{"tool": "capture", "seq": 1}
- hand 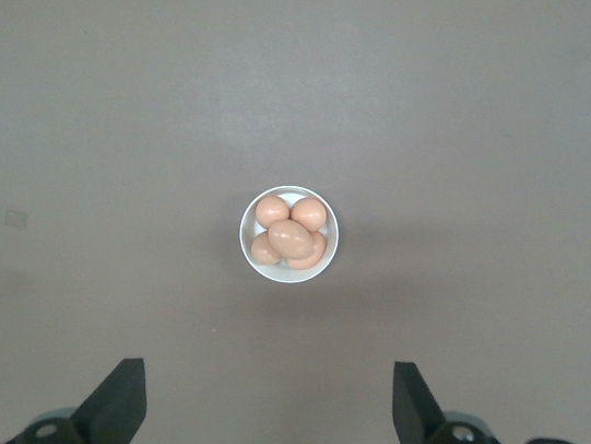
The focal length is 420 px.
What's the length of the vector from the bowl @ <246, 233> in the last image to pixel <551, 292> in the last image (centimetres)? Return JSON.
{"estimate_cm": 41.1}
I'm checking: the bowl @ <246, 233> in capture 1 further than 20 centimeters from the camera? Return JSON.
{"estimate": true}
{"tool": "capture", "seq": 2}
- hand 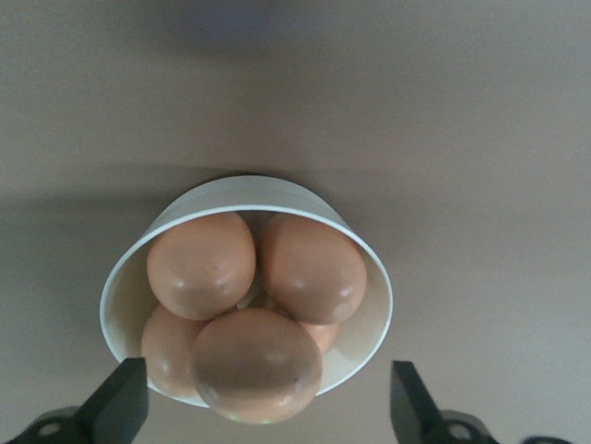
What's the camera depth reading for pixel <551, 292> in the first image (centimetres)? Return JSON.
{"estimate_cm": 55.7}
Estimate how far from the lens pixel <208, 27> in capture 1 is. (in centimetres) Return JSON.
{"estimate_cm": 52.0}
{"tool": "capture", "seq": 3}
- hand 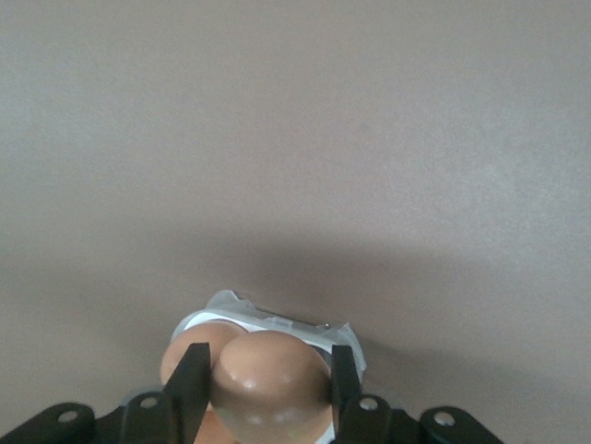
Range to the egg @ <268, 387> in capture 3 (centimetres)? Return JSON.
{"estimate_cm": 14.0}
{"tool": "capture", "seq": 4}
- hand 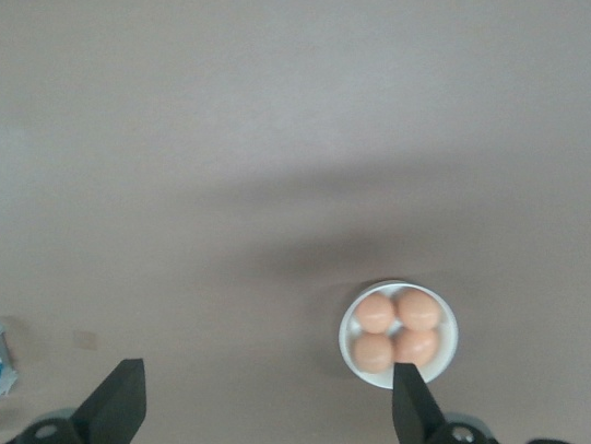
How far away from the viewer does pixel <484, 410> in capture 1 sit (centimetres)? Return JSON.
{"estimate_cm": 58.6}
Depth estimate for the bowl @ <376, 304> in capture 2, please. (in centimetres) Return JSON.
{"estimate_cm": 18.7}
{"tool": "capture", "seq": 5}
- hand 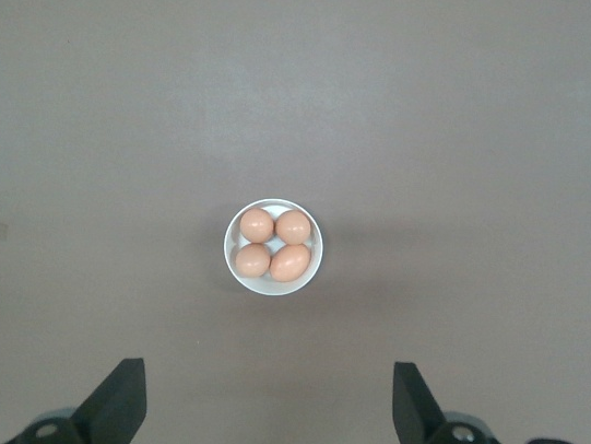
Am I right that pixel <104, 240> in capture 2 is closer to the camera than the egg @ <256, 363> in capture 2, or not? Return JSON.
{"estimate": false}
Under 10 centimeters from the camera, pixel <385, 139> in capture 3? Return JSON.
{"estimate": false}
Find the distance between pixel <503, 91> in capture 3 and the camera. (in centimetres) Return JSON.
{"estimate_cm": 21.7}
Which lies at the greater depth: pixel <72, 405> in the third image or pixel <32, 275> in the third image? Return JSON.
{"estimate": "pixel <32, 275> in the third image"}
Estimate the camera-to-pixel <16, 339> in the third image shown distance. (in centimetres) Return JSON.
{"estimate_cm": 29.5}
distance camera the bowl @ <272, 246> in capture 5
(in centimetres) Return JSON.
{"estimate_cm": 54.0}
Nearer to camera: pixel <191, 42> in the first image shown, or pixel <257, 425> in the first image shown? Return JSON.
{"estimate": "pixel <191, 42> in the first image shown"}
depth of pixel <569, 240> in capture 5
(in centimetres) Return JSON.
{"estimate_cm": 55.5}
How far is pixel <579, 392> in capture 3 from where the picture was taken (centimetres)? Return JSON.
{"estimate_cm": 20.7}
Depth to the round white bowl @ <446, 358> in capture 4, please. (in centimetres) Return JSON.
{"estimate_cm": 44.1}
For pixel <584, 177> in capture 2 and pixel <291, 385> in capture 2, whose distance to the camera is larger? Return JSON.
{"estimate": "pixel <584, 177> in capture 2"}
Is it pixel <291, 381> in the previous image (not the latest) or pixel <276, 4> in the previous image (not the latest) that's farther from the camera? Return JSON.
{"estimate": "pixel <291, 381> in the previous image (not the latest)"}
